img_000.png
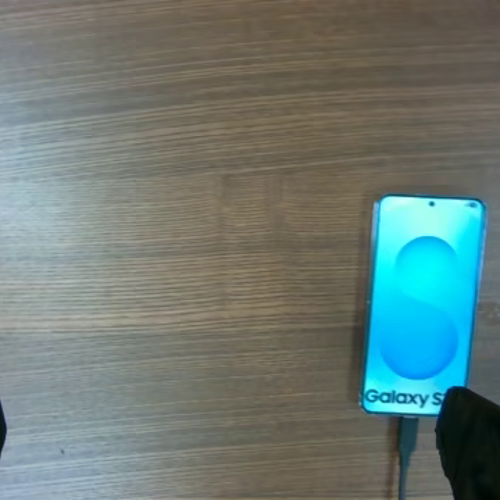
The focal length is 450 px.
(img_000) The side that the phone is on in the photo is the right.
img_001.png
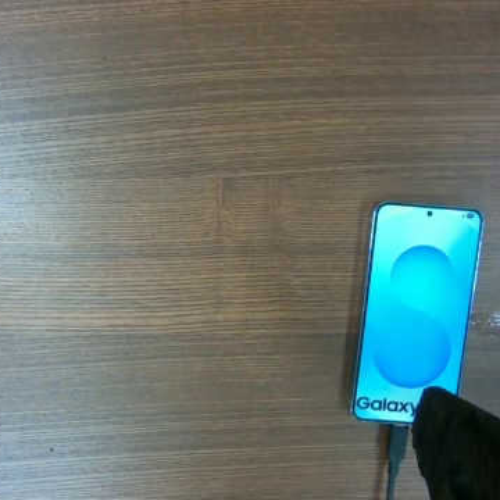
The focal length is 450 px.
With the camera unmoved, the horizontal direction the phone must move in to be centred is left.
